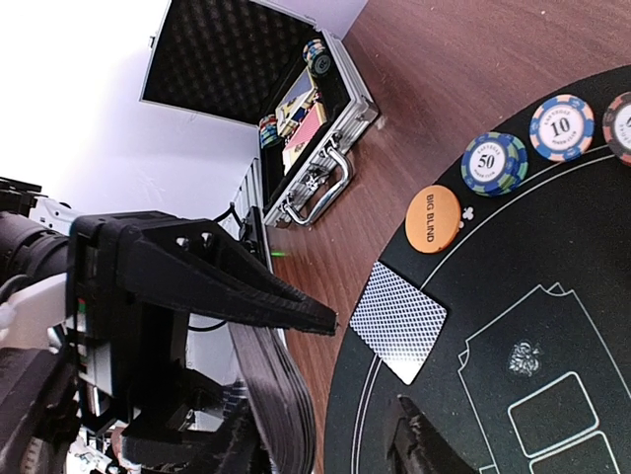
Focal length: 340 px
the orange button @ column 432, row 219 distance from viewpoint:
0.23 m
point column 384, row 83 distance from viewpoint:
0.32 m
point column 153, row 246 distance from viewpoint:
0.10 m
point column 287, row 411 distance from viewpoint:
0.09 m
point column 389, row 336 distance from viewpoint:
0.24 m
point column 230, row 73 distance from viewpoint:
0.45 m
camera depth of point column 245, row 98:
0.50 m
